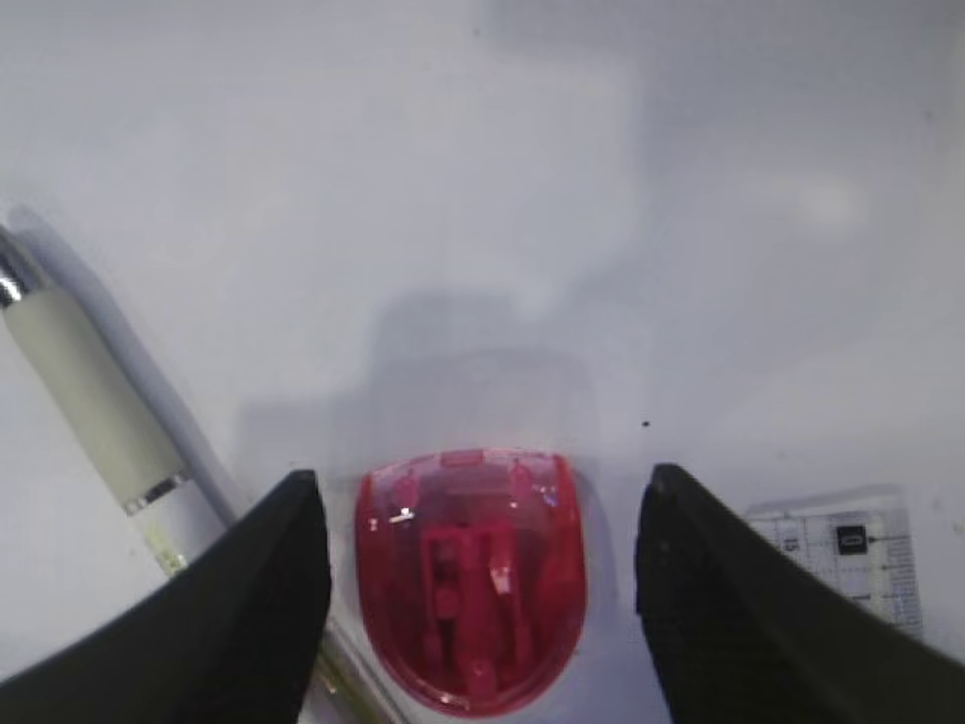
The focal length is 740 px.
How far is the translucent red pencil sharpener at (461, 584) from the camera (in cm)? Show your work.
Physical span ≈ 3.7 cm
Endpoints: (361, 594), (583, 572)
Apparent span = √((583 - 361)² + (594 - 572)²) = 223 px
Distance from the camera = focal length · physical span / apparent span = 740 · 3.7 / 223 = 12.3 cm
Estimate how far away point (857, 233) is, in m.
0.135
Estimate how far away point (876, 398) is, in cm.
13.6
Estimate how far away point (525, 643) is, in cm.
12.1
